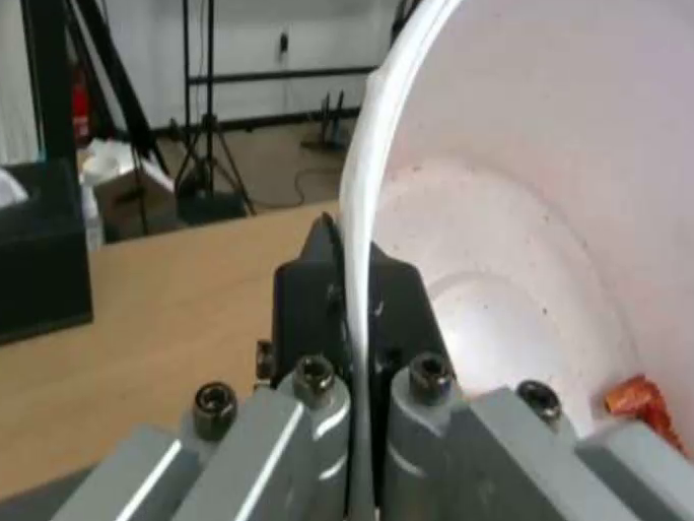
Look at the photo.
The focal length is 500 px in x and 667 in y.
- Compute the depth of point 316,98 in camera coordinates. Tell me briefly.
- About 329 cm.
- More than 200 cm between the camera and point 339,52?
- Yep
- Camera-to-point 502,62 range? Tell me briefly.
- Roughly 20 cm.
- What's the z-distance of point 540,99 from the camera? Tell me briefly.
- 21 cm from the camera.
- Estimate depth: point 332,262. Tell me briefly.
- It's about 13 cm away.
